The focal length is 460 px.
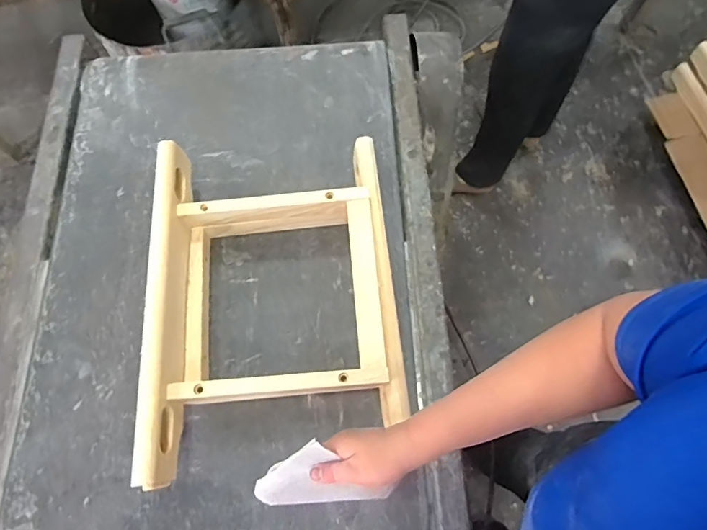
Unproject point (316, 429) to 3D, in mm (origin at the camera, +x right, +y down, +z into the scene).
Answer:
(-56, 243, 678)

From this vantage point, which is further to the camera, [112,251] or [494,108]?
[494,108]

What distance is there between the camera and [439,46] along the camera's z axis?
884 millimetres

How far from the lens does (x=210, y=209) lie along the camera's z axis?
700 mm

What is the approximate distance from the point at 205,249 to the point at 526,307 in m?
1.063

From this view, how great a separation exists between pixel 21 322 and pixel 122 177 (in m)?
0.292

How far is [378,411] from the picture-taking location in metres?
0.677

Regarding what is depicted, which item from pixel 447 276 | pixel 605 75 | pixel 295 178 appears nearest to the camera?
pixel 295 178

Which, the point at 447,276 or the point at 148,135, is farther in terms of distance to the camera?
the point at 447,276

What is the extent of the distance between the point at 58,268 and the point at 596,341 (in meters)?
0.792

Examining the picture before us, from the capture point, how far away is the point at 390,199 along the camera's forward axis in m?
0.781

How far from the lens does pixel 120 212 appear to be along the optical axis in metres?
0.798

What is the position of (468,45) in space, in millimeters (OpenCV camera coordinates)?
(460, -879, 1860)

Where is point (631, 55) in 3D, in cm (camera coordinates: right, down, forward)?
(101.6, -76.8, 171.4)

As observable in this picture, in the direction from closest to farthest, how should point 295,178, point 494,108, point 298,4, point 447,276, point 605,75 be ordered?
point 295,178, point 494,108, point 447,276, point 605,75, point 298,4

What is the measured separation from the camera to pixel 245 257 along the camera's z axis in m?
0.766

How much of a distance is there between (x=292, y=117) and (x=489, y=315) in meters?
0.927

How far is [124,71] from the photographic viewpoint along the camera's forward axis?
0.905m

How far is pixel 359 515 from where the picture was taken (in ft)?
2.075

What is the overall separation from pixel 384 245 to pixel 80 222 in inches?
21.10

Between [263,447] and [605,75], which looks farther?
[605,75]

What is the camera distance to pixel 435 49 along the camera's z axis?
2.894 feet

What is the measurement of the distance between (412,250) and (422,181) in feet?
0.442
